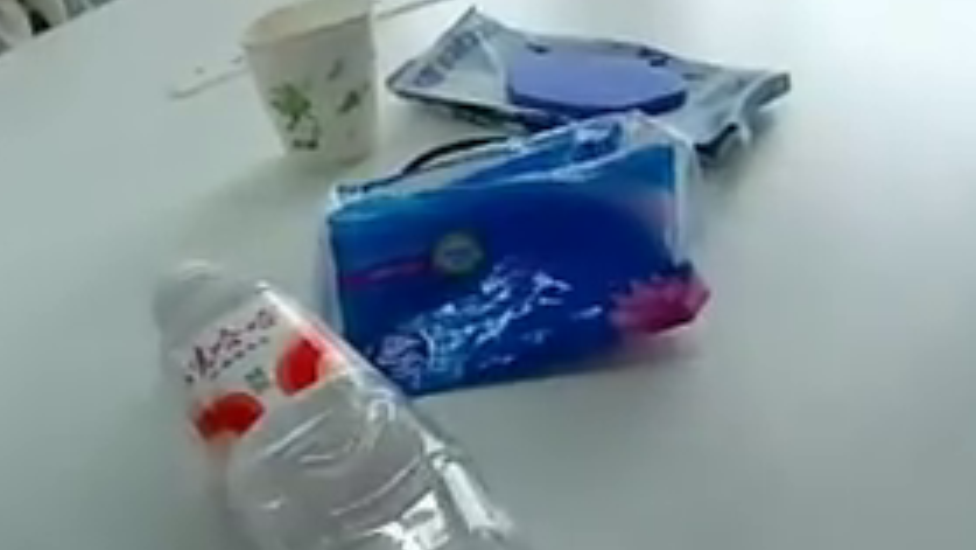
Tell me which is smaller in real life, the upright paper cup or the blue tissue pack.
The upright paper cup.
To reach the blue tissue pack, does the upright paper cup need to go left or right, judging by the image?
Right.
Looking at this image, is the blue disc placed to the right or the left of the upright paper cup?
Right.
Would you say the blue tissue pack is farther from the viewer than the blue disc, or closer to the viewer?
Closer.
